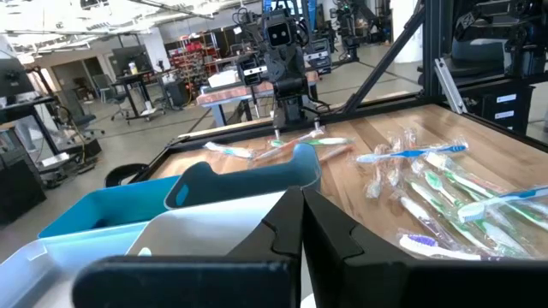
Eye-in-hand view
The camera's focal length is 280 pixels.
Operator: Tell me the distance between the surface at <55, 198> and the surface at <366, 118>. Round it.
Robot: Measured in 3D, the distance from the surface at <55, 198> to the surface at <366, 118> is 368 centimetres.
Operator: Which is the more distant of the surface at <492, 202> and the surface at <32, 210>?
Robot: Of the two, the surface at <492, 202> and the surface at <32, 210>, the farther is the surface at <32, 210>.
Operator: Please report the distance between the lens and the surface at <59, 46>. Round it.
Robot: As far as I can tell, the surface at <59, 46> is 446 centimetres from the camera.
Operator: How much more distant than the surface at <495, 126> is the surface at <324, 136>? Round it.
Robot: From the camera, the surface at <324, 136> is more distant than the surface at <495, 126> by 14 centimetres.
